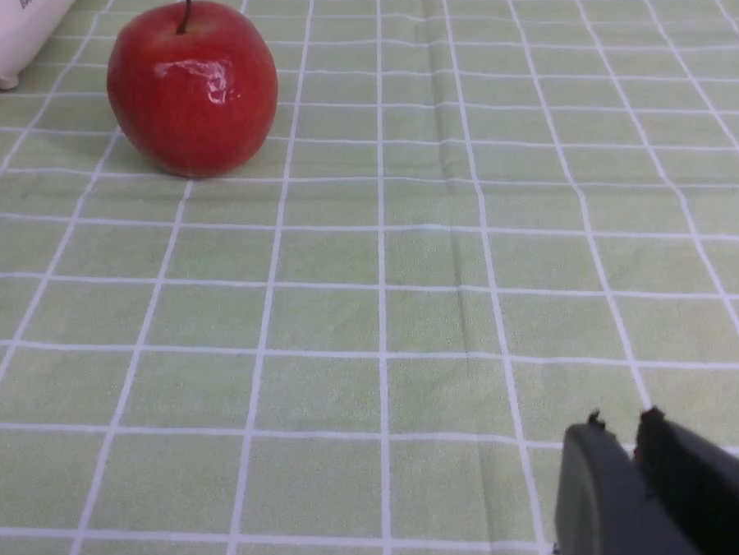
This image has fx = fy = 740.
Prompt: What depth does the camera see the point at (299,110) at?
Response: 42.6cm

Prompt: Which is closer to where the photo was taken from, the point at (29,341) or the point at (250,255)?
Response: the point at (29,341)

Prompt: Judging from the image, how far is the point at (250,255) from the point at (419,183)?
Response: 9.6cm

